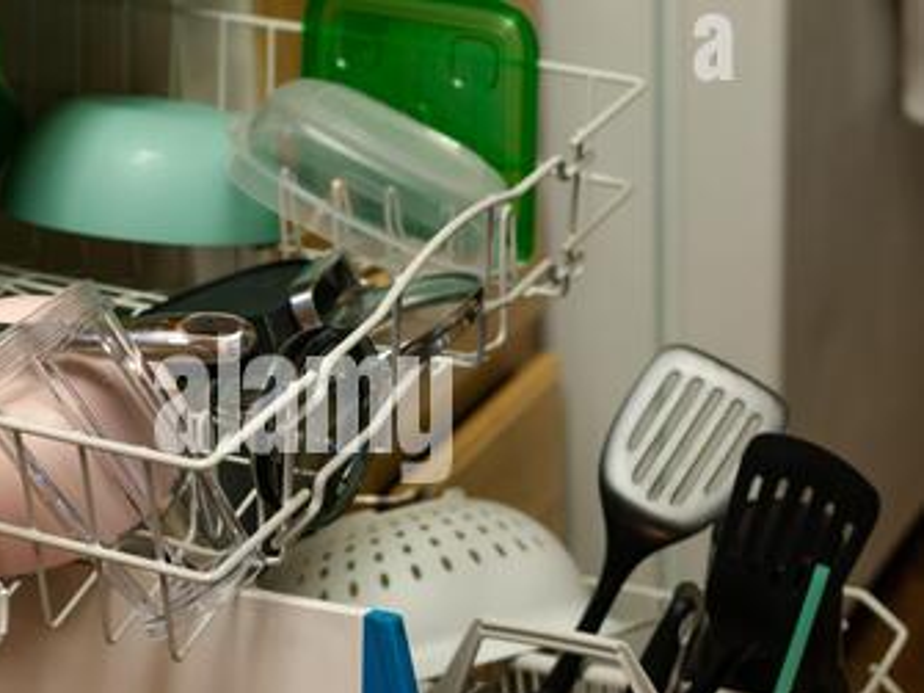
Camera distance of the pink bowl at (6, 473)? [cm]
201.4 centimetres.

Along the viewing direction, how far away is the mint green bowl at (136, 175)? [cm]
230.3 centimetres.

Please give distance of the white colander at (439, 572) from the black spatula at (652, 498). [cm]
15.9 centimetres.

